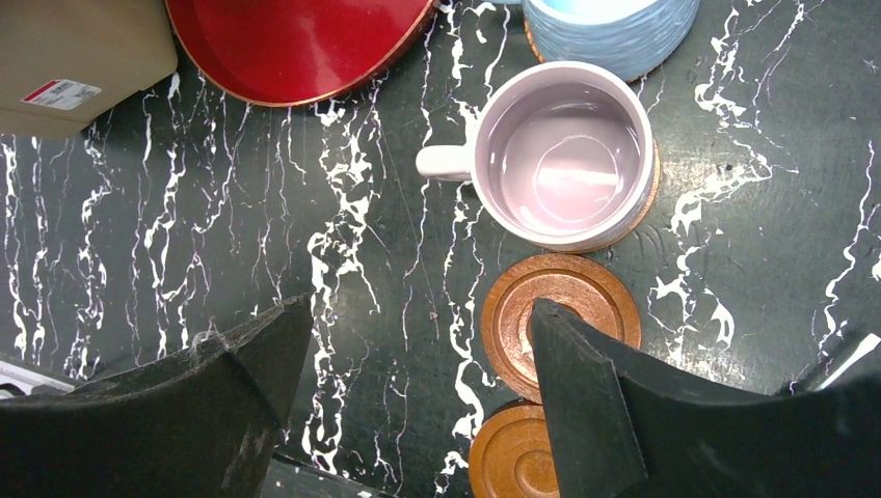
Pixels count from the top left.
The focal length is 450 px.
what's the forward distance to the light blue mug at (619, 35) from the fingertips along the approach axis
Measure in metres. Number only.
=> 0.146
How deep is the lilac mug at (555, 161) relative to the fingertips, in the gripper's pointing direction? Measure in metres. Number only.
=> 0.165
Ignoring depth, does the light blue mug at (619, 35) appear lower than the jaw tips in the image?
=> no
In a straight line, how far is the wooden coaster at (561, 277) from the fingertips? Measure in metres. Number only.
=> 0.185
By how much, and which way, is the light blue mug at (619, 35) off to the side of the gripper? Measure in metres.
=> 0.100 to the right
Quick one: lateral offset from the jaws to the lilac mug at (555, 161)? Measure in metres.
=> 0.089 to the right
